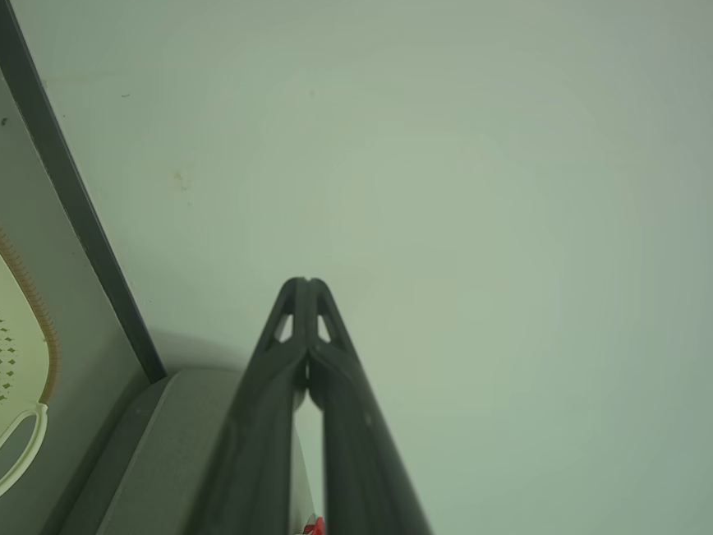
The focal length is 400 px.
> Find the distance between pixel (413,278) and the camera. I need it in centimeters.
56.5 cm
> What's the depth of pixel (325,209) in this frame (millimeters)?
527 mm
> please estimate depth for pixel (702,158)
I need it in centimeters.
46.6 cm
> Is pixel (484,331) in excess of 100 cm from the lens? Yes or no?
no
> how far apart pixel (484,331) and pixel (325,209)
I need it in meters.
0.294 m
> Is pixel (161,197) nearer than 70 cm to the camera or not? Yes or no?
yes
